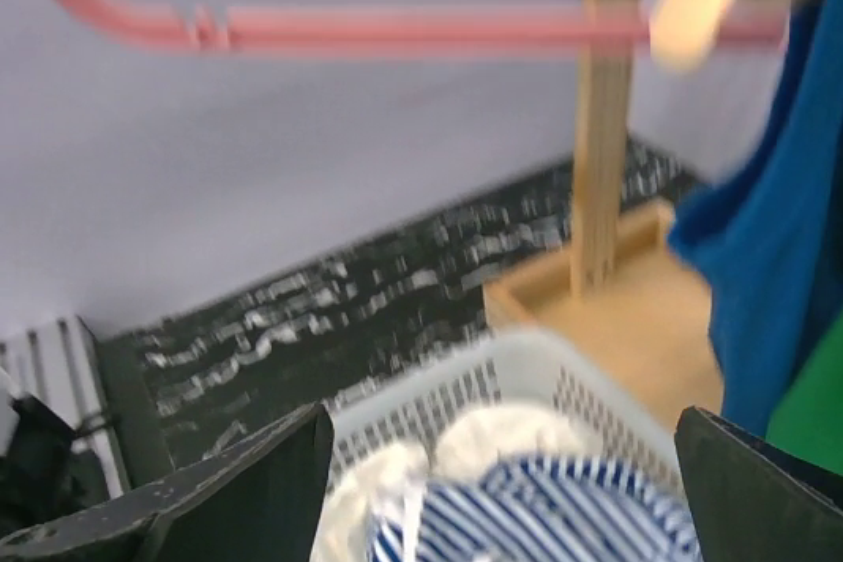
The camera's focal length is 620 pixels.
> Would a 31 centimetres forward shift leave the gripper's fingertips short of the basket located at (518,365)? (Y/N)
N
> Which way, closer to the camera or farther from it, must the basket located at (518,365) be carried to arrive at the pink bar located at (469,35)?
closer
> With respect to the picture, does the pink bar located at (469,35) head down or up to reach the basket located at (518,365)?
down
> Which way do you shift the gripper sideways to widen the gap between it and the pink bar located at (469,35)?
right
